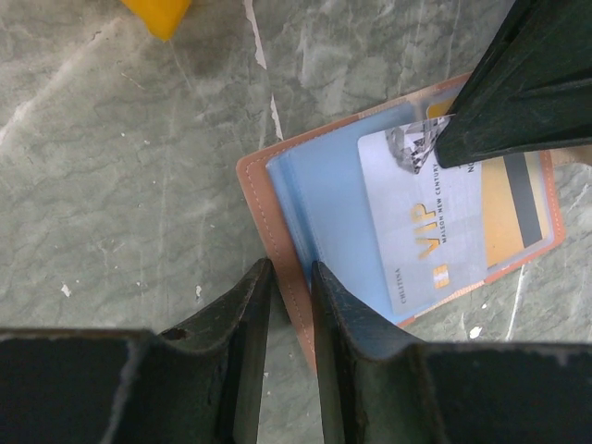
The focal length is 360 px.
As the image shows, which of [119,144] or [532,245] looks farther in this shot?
[532,245]

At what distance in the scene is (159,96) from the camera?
131 mm

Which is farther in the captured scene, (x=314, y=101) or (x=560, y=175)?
(x=560, y=175)

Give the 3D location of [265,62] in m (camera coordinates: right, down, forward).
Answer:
(-0.012, -0.063, 0.141)

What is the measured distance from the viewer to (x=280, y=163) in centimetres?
14.5

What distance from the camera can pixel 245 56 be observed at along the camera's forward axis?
138mm

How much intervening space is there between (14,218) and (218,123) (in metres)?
0.08

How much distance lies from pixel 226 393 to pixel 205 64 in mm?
116

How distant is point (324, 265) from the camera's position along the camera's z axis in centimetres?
14.3

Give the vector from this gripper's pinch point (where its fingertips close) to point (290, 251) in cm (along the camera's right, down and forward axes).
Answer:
(-0.3, -0.7, 0.5)

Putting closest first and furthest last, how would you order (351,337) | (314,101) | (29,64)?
(351,337)
(29,64)
(314,101)

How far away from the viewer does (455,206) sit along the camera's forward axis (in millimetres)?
171

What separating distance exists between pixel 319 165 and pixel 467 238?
0.09 meters

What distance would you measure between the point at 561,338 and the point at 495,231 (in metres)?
0.10

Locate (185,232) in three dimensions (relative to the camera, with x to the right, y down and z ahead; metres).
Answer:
(-0.043, 0.003, 0.141)

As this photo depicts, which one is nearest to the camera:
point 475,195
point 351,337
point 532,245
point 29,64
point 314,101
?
point 351,337

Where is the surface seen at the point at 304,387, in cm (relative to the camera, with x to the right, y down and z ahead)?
(0.5, 7.7, 17.0)

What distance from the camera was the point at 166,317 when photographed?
144 mm

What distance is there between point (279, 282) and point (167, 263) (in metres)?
0.05

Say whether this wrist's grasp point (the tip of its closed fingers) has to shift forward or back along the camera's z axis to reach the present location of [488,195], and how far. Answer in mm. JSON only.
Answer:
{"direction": "forward", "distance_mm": 27}

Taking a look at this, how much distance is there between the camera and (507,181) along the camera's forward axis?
0.592ft

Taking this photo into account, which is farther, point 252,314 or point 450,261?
point 450,261

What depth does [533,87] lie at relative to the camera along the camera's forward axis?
12.7 cm

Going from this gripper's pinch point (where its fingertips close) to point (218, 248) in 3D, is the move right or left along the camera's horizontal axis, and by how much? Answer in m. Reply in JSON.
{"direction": "left", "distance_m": 0.032}

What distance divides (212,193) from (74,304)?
0.213 feet

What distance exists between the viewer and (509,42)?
0.424 ft

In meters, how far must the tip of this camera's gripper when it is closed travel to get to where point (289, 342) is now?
0.04
